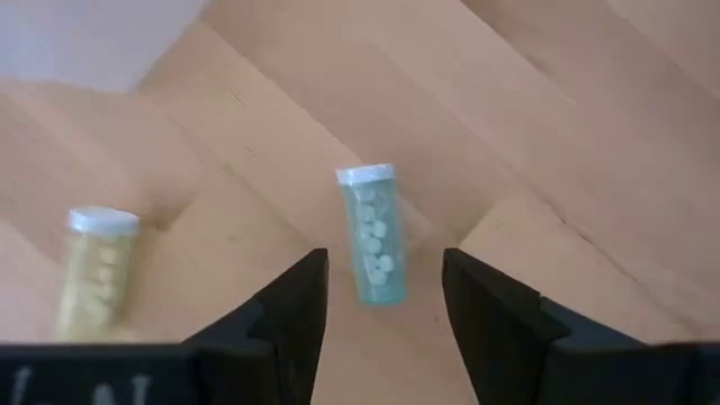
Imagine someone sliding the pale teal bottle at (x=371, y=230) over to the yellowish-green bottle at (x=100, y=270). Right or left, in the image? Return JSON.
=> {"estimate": "left"}
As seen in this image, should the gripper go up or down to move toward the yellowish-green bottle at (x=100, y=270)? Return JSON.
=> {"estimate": "down"}
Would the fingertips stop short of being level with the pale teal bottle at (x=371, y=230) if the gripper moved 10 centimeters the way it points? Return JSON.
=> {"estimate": false}
